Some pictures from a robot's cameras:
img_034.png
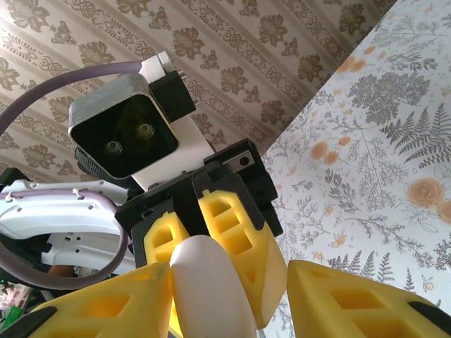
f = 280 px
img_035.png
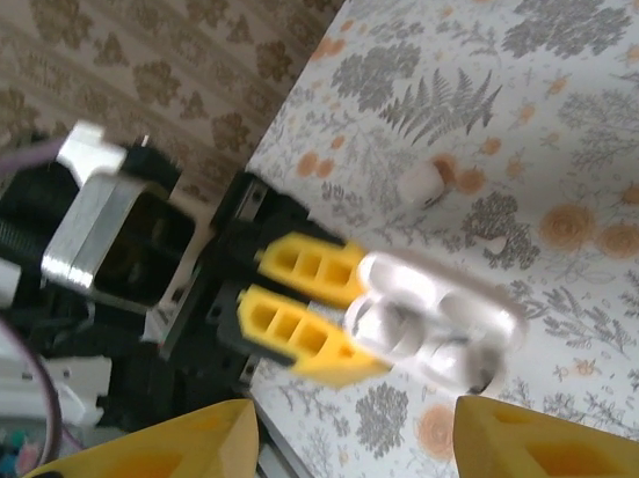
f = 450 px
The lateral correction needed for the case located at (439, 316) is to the right.
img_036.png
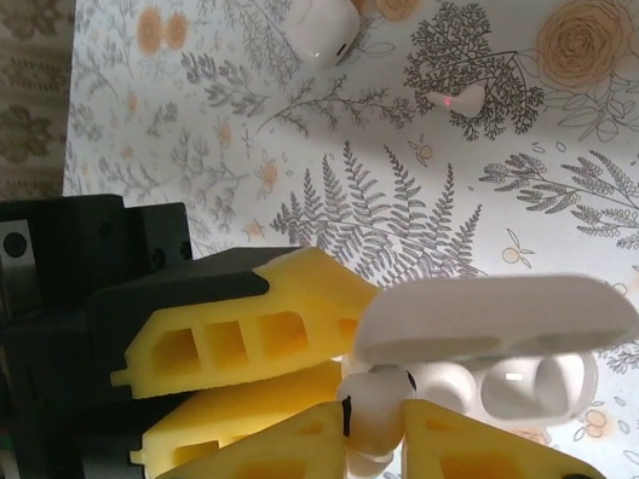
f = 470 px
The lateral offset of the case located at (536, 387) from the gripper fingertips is 39 millimetres right.
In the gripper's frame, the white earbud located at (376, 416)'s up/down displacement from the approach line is 6 millimetres up.
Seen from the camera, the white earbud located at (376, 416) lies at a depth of 88 millimetres.
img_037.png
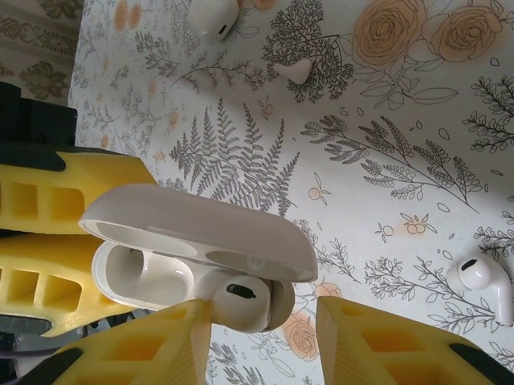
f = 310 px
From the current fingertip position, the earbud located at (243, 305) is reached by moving 5 millimetres left, 10 millimetres up and 7 millimetres back.
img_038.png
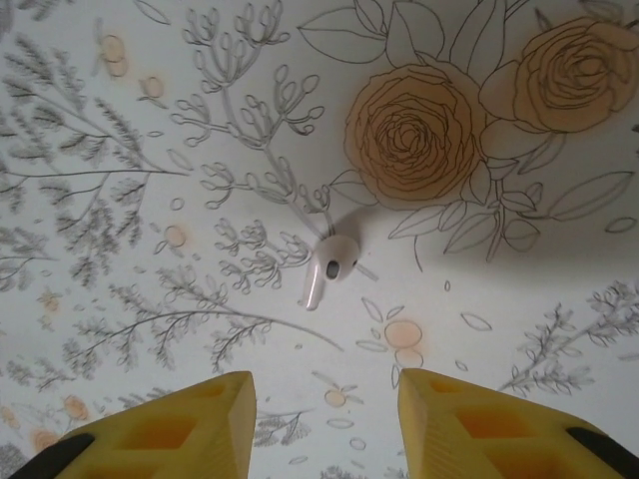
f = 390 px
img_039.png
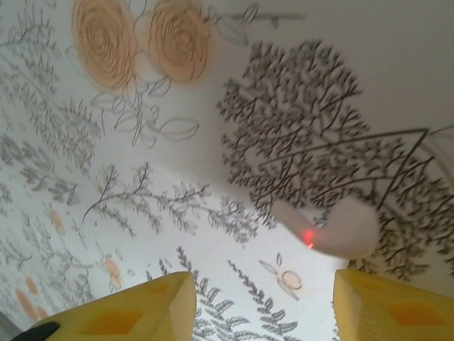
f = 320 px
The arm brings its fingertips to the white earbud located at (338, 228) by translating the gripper 20 millimetres right, 18 millimetres up and 3 millimetres forward.
